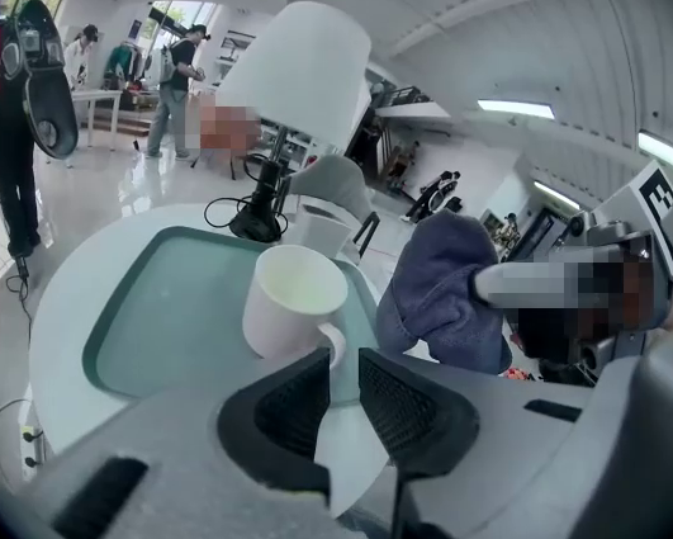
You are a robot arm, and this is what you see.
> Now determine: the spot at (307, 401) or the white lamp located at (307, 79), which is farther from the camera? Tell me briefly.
That would be the white lamp located at (307, 79).
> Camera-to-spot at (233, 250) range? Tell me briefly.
Roughly 11.2 in from the viewpoint.
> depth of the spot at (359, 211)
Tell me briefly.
Its depth is about 40.5 in.
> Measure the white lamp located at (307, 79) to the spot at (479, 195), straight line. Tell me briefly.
~198.1 in
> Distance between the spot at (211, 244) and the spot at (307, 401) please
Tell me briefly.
About 11.3 in apart.
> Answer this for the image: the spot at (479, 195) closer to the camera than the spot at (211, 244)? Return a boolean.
False
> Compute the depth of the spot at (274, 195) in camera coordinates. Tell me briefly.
It's 12.3 in away.
